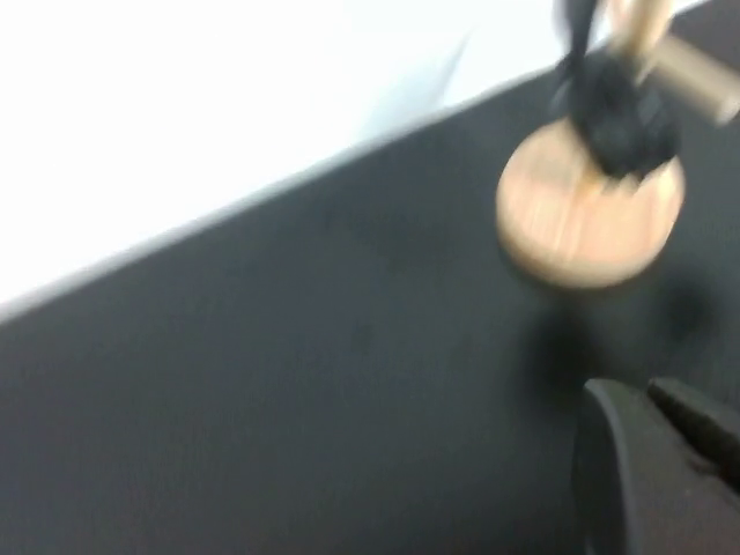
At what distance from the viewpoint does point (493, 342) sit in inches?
17.27

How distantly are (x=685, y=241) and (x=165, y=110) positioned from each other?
349 mm

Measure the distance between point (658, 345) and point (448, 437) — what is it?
5.40 inches

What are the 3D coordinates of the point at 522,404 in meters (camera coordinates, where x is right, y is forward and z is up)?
(0.094, 0.413, -0.069)

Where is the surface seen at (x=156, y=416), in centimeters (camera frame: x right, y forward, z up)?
(-13.2, 45.1, -8.3)

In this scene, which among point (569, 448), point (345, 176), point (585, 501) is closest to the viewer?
point (585, 501)

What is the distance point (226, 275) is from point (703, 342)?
12.39 inches

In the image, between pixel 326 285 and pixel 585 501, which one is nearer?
pixel 585 501

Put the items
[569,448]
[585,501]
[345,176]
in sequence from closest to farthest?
[585,501]
[569,448]
[345,176]

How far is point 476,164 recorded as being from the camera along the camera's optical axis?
0.522 m

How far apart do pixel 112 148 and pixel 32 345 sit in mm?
153

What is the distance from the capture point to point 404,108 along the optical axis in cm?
54.1

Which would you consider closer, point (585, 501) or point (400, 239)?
point (585, 501)

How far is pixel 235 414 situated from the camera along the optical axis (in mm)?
442

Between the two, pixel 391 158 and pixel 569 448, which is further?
pixel 391 158

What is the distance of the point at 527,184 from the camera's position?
48.9cm

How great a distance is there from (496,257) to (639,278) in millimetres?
91

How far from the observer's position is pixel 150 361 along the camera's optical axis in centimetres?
47.6

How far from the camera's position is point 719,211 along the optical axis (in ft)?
1.525

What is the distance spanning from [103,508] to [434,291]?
245mm

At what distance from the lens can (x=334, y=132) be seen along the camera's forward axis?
531mm

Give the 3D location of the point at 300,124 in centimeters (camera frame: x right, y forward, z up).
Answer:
(-4.6, 51.1, 11.9)

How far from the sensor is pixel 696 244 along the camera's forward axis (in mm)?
455
